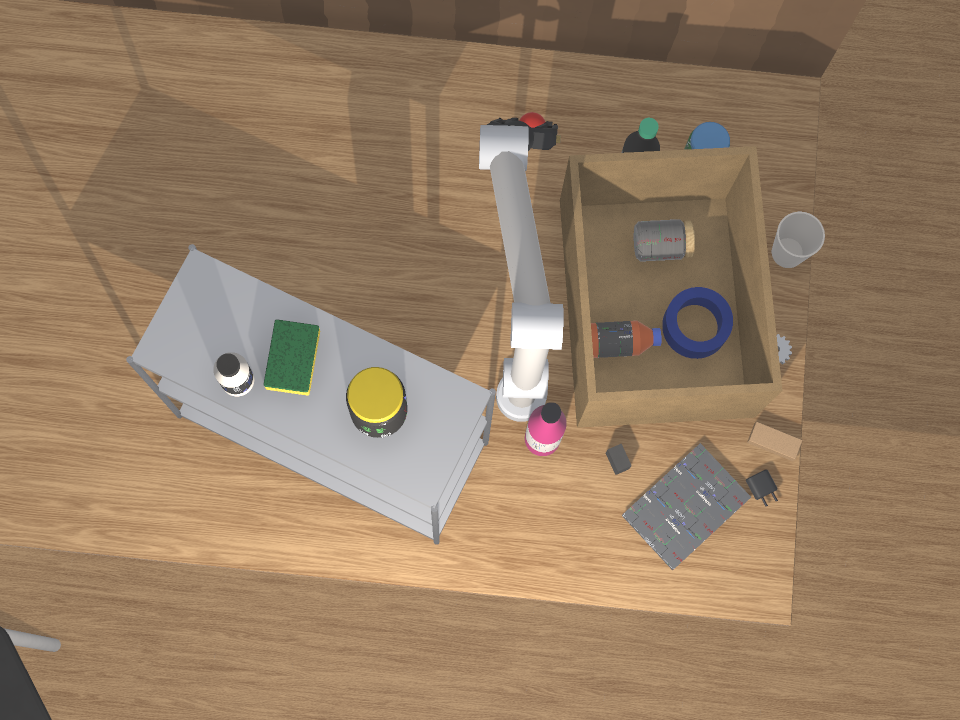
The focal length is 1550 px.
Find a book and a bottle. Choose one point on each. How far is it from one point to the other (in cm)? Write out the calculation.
Book: pixel (686, 506), depth ≈ 254.3 cm
Bottle: pixel (233, 374), depth ≈ 207.5 cm
Offset across the image ≈ 70.6 cm
Depth offset = 254.3 − 207.5 = 46.8 cm
Straight-line distance = √(offset across the image² + depth offset²) = √(70.6² + 46.8²) = 84.7 cm
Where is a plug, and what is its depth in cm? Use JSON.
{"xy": [762, 485], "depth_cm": 254.8}
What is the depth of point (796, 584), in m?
3.373
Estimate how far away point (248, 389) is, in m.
2.155
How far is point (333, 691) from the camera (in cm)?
330.2
